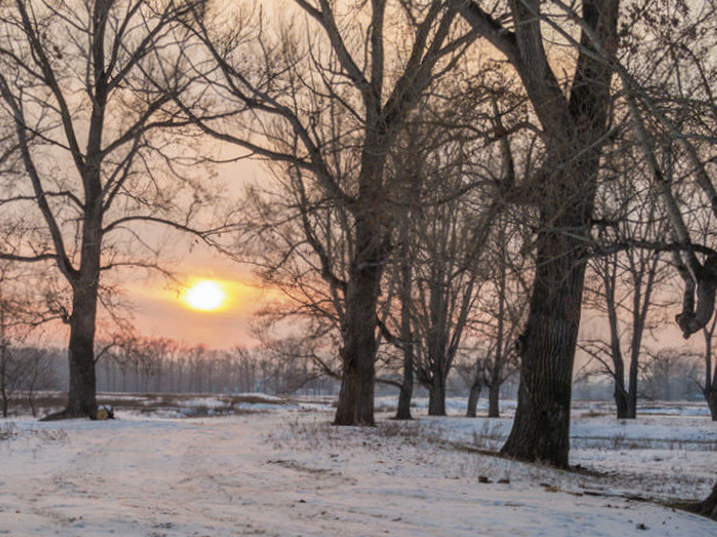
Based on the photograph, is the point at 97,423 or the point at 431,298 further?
the point at 431,298

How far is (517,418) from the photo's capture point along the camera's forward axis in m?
12.8

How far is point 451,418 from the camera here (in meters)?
30.6

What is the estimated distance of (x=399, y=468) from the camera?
10.2 m

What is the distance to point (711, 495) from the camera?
8778mm

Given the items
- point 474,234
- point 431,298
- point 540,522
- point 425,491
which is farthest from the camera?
point 431,298

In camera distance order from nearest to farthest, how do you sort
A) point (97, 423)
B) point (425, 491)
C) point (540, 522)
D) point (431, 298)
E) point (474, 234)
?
point (540, 522) < point (425, 491) < point (474, 234) < point (97, 423) < point (431, 298)

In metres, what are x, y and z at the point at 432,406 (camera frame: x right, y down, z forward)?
(3.21, 6.11, 36.50)

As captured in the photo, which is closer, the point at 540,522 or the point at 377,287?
the point at 540,522

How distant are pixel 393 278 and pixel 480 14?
16.7m

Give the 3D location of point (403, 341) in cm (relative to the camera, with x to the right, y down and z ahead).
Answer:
(169, 285, 3191)

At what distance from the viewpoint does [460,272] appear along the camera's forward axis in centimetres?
1112

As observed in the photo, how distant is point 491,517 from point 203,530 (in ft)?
8.34

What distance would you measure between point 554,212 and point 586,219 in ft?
4.05

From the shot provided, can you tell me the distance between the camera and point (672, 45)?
8.39 meters

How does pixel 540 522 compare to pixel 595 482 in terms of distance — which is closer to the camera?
pixel 540 522

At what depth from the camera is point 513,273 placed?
10.8 metres

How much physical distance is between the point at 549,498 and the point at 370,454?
12.7 feet

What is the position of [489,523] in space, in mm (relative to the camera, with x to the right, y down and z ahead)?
(1069, 2110, 6855)

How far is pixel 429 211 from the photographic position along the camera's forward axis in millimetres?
11778

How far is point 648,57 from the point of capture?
29.3ft

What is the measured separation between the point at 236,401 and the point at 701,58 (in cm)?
5412

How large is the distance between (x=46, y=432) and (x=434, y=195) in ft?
30.7
